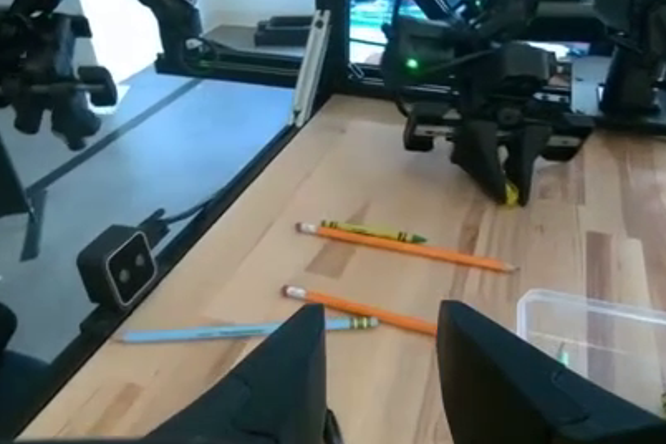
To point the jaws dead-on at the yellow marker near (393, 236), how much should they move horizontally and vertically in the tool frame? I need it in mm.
43 mm right; 109 mm down.
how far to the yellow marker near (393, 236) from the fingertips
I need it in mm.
352 mm.
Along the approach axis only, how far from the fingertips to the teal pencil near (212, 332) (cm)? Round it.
23 cm.
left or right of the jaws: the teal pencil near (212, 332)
Left.
